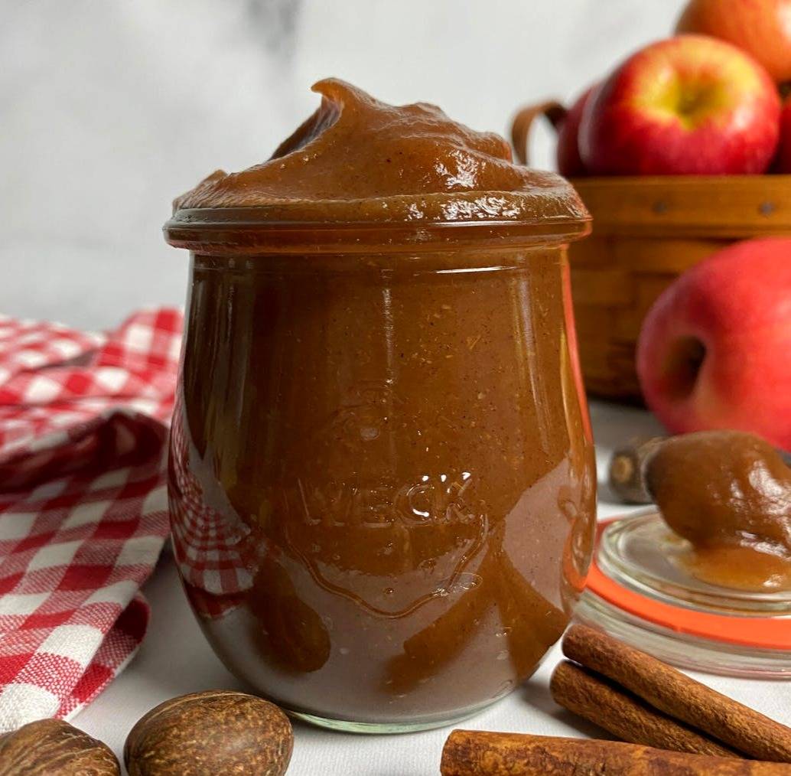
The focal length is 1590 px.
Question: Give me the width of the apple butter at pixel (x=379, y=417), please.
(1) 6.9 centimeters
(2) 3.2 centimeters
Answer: (1)

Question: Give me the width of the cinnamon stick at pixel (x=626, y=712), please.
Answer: 0.8 centimeters

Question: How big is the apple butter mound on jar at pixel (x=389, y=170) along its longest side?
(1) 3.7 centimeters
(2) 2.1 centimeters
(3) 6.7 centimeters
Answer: (3)

